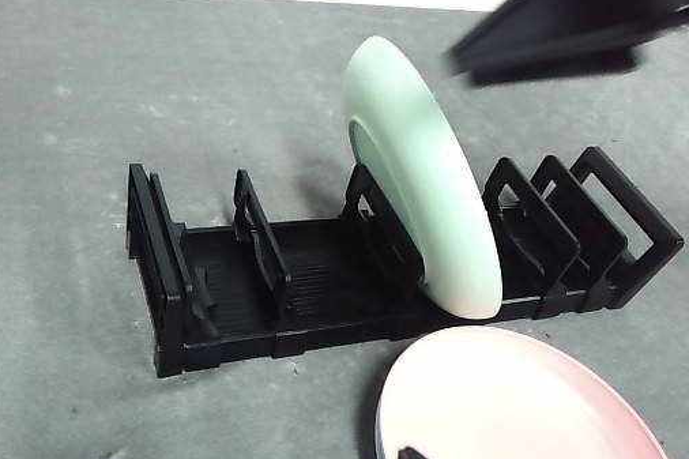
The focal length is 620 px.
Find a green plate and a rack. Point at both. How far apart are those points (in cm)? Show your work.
Green plate: pixel (422, 177), depth ≈ 34.1 cm
Rack: pixel (281, 281), depth ≈ 38.6 cm
Difference across the image ≈ 9.4 cm
Depth difference = 38.6 - 34.1 = 4.5 cm
Straight-line distance = √(difference across the image² + depth difference²) = √(9.4² + 4.5²) = 10.4 cm
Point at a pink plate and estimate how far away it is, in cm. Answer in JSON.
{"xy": [534, 450], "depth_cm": 41.2}
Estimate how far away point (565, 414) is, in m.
0.428
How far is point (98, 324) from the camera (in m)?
0.413
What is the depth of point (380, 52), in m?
0.363
